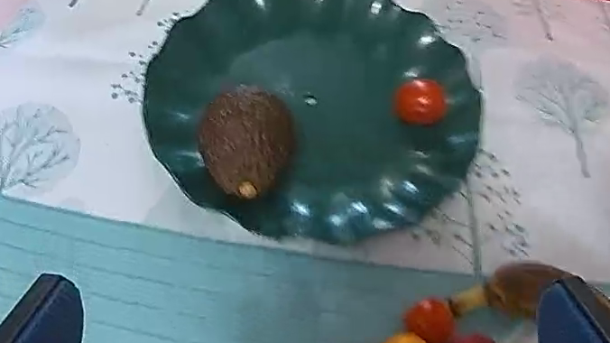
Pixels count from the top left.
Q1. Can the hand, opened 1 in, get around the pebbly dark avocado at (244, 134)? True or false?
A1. false

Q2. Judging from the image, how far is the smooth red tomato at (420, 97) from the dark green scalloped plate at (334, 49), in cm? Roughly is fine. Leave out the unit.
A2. 9

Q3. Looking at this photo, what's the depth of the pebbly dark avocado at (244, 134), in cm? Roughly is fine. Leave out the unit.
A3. 32

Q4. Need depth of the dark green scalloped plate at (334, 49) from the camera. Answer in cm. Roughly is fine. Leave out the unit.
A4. 44

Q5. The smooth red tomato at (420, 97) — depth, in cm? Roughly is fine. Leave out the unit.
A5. 39

